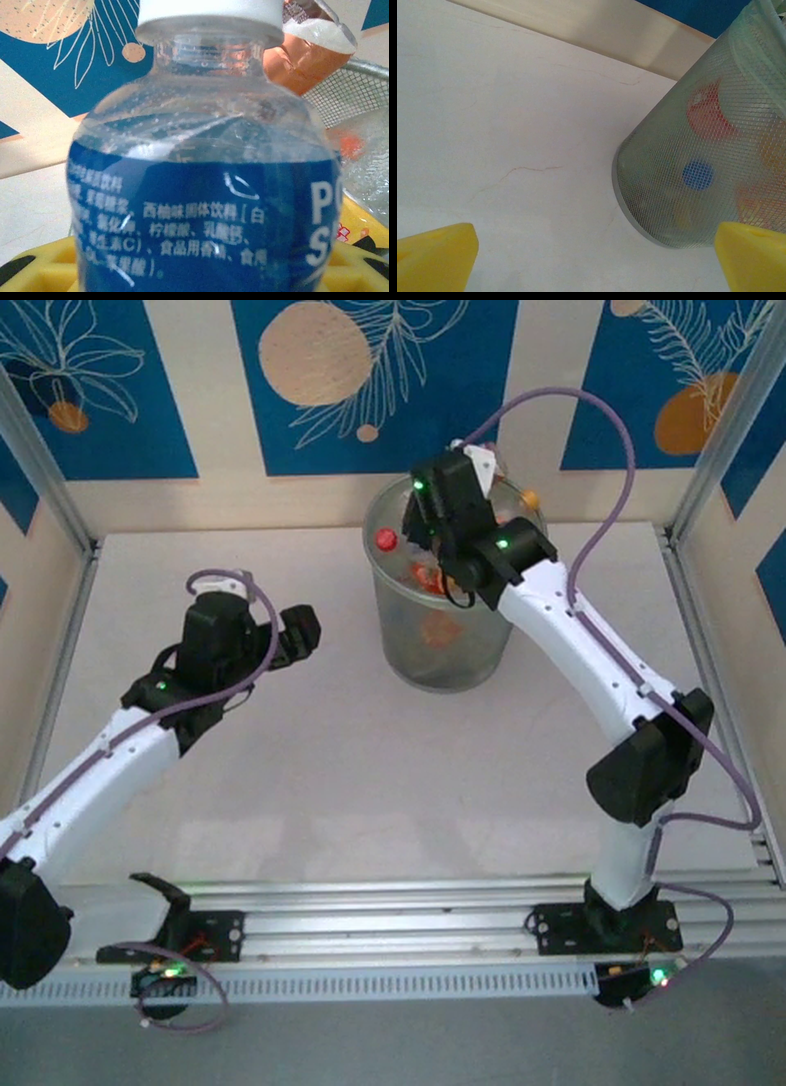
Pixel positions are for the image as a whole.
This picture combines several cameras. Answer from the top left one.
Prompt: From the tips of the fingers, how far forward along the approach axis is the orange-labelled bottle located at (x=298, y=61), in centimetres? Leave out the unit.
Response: 7.5

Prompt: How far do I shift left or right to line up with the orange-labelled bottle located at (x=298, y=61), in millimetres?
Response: right: 58

